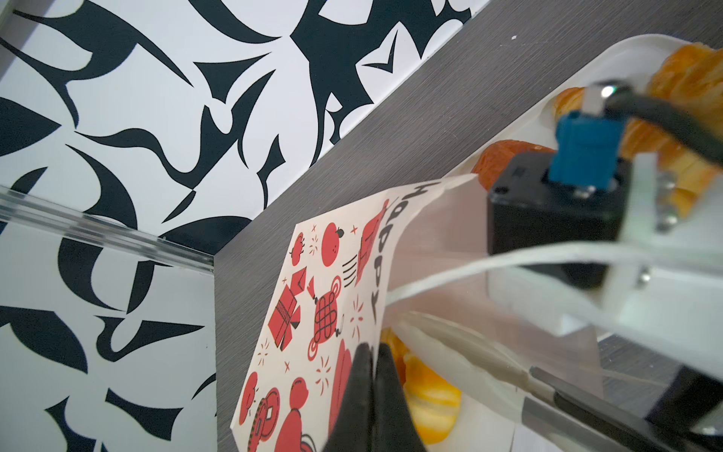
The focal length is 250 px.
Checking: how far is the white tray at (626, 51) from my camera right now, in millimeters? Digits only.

298

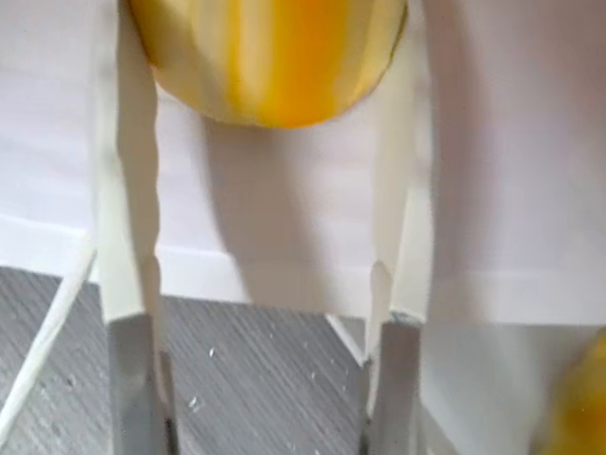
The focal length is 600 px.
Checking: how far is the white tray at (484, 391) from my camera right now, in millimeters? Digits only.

195

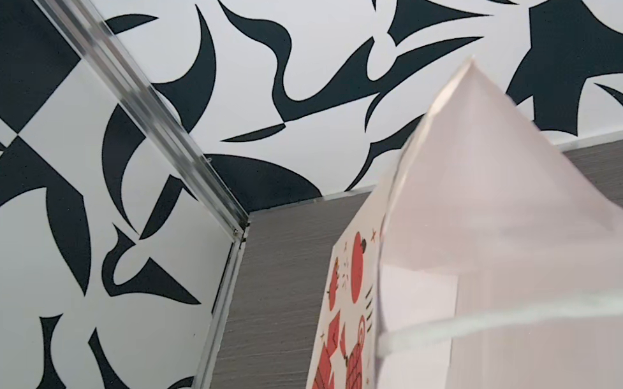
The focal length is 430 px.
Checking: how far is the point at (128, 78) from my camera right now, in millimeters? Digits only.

560

